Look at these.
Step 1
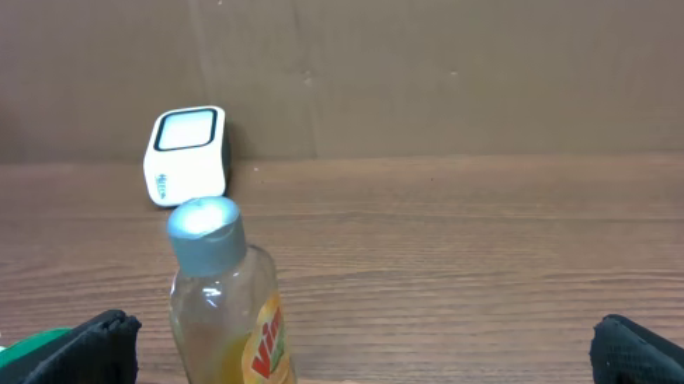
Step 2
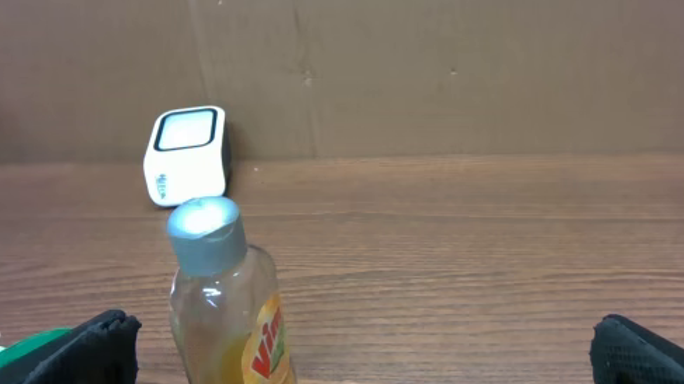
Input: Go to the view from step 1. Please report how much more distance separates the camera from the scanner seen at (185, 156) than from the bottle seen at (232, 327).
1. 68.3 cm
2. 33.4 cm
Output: 2. 33.4 cm
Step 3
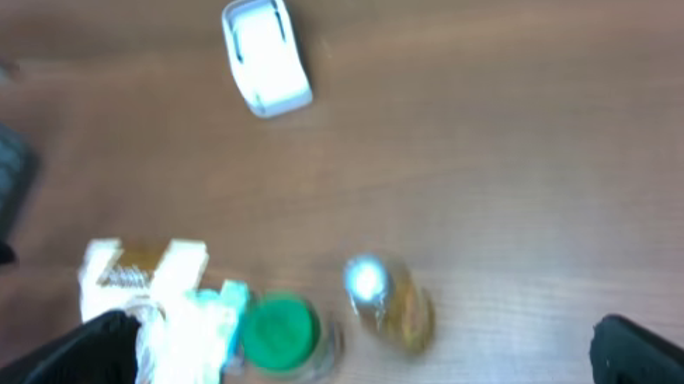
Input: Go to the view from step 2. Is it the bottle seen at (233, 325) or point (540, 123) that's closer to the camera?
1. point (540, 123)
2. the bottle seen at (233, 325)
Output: 2. the bottle seen at (233, 325)
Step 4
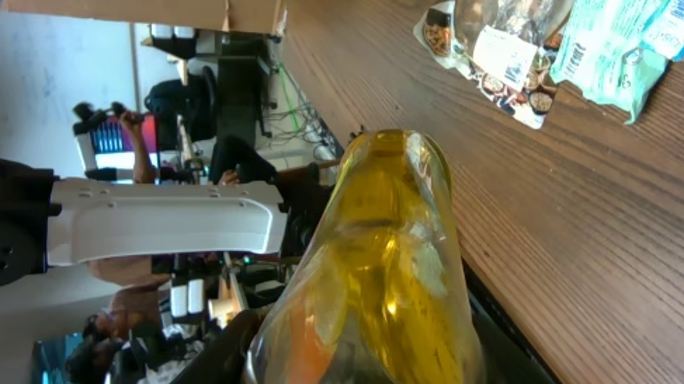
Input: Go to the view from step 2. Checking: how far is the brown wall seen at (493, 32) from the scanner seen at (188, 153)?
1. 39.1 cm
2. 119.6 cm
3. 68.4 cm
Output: 1. 39.1 cm
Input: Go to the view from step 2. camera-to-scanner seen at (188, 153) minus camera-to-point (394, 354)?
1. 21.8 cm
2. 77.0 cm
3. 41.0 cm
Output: 1. 21.8 cm
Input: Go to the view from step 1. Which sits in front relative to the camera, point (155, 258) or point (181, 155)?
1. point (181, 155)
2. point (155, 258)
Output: 2. point (155, 258)
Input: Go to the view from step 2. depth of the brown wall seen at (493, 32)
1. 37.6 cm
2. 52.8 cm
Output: 2. 52.8 cm
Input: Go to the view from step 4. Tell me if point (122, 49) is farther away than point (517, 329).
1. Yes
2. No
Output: 1. Yes
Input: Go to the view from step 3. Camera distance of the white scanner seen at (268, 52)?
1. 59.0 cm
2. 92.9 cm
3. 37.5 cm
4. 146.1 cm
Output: 1. 59.0 cm
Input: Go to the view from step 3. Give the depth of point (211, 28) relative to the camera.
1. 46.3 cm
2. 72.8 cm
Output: 2. 72.8 cm
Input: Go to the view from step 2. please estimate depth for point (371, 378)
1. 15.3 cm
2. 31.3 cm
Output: 2. 31.3 cm
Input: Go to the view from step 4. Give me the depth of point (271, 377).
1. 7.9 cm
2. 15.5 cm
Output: 1. 7.9 cm
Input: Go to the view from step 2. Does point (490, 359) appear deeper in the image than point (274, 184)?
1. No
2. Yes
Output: 1. No
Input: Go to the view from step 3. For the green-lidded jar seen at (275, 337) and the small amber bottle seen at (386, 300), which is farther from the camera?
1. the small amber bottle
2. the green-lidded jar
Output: 2. the green-lidded jar
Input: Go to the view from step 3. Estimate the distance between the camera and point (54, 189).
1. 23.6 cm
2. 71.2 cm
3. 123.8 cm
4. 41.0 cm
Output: 2. 71.2 cm
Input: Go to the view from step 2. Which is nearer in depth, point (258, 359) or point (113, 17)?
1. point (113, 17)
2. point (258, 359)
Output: 2. point (258, 359)
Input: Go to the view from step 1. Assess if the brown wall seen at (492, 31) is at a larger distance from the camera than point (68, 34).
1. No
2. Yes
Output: 1. No
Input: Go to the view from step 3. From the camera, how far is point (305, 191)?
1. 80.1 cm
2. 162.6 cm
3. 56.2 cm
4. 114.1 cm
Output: 3. 56.2 cm
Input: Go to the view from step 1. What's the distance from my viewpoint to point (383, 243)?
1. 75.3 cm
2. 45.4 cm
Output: 2. 45.4 cm
